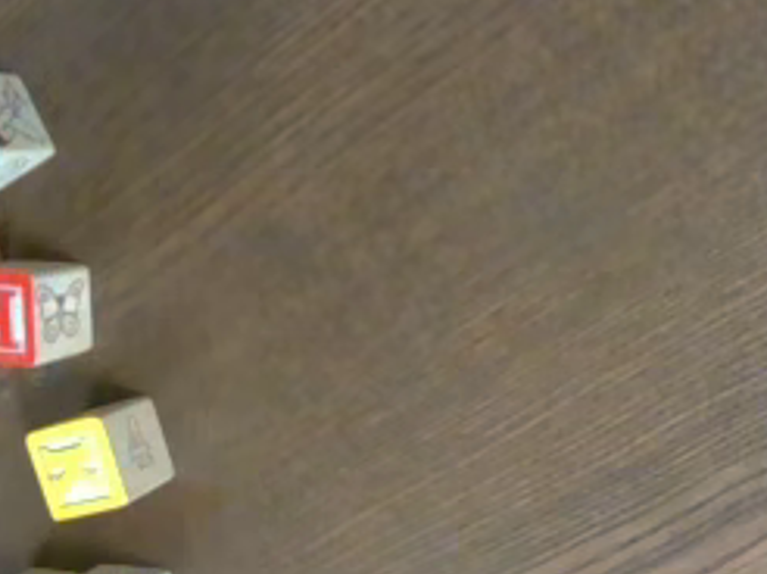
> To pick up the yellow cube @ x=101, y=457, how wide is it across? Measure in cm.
4.1 cm
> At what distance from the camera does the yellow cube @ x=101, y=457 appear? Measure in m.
0.322 m
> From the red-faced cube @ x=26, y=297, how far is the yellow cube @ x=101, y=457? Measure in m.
0.056 m
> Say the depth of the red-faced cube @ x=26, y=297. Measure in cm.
32.1 cm
